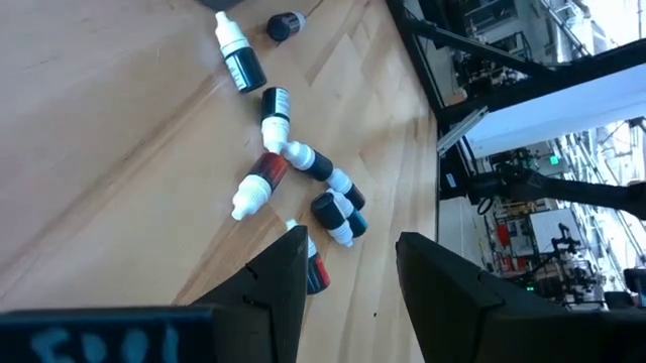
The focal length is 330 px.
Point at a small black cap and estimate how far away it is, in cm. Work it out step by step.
Location: (326, 212)
Endpoints: (318, 196), (334, 228)
Apparent size = √((334 − 318)² + (228 − 196)²) = 36 px
Actual size ≈ 2.6 cm
Depth = focal length × actual size / apparent size = 330 × 2.6 / 36 = 23.8 cm
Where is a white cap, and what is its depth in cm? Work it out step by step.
Location: (254, 188)
Endpoints: (231, 214), (265, 180)
Apparent size = √((265 − 231)² + (214 − 180)²) = 48 px
Actual size ≈ 2.5 cm
Depth = focal length × actual size / apparent size = 330 × 2.5 / 48 = 17.2 cm
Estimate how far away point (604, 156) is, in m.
3.544
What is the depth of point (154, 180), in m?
0.143
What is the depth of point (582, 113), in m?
3.223
